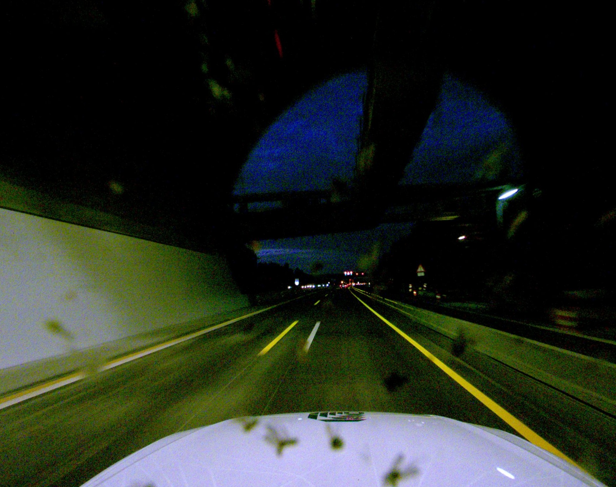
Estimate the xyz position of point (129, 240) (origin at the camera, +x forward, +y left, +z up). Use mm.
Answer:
(10869, 5285, 40)

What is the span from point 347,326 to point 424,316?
268 cm

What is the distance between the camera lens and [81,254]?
909 cm

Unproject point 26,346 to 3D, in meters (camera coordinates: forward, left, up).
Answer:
(7.17, 5.62, -2.07)

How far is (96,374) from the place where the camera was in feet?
20.1

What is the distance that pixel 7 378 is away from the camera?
5.82m

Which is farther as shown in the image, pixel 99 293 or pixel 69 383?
pixel 99 293

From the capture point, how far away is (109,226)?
32.5 feet

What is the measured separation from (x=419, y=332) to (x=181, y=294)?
9.70 m

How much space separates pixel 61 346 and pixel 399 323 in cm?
994

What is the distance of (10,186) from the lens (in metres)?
6.93

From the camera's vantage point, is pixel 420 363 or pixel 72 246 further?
pixel 72 246

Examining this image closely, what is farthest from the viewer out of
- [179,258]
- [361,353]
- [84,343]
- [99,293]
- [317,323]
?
[179,258]

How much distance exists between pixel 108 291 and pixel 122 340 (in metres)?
1.47

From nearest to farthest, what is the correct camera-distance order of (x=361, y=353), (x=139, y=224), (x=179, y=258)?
(x=361, y=353) < (x=139, y=224) < (x=179, y=258)

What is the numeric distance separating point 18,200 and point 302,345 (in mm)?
6434

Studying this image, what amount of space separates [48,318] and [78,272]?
1.40 metres

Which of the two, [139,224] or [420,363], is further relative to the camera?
[139,224]

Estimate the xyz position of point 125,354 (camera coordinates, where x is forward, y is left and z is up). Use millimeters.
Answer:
(7755, 4017, -2450)

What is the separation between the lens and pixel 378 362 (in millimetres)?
6293

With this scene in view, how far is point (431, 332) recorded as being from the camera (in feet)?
31.7

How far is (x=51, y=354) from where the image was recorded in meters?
7.67

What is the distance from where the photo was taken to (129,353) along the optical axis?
786 cm
